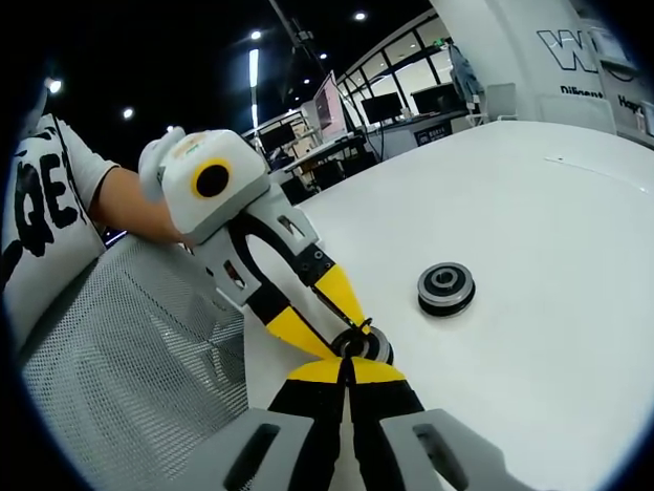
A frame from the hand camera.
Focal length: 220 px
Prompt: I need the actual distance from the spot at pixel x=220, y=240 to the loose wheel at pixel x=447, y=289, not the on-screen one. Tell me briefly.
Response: Approximately 166 millimetres.

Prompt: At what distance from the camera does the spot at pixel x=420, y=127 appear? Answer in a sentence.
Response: I'd say 1744 millimetres.

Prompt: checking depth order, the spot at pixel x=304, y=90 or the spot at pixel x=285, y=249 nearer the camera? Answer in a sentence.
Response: That would be the spot at pixel x=285, y=249.

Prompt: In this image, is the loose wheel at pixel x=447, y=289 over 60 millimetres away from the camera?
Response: yes

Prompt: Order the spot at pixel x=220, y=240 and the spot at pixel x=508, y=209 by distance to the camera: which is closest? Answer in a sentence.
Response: The spot at pixel x=220, y=240 is closest.

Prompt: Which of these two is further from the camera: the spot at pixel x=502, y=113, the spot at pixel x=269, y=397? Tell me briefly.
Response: Looks like the spot at pixel x=502, y=113.

